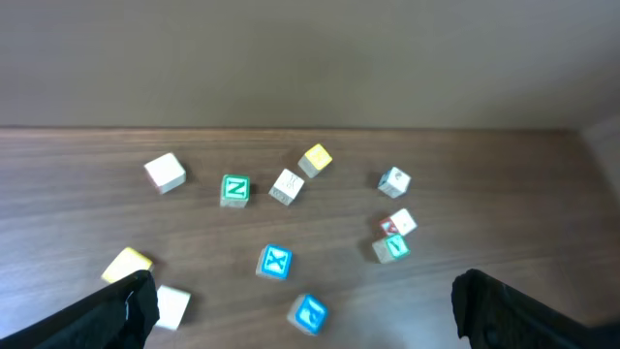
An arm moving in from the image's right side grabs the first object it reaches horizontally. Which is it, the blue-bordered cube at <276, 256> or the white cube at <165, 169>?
the blue-bordered cube
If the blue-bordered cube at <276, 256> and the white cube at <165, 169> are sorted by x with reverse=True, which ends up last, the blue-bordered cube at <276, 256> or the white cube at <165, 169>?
the white cube
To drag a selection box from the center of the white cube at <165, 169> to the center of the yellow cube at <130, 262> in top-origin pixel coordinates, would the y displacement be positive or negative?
positive
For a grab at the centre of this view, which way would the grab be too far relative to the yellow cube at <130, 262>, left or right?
right
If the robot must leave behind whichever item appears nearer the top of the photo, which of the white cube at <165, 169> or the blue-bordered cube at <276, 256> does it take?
the blue-bordered cube
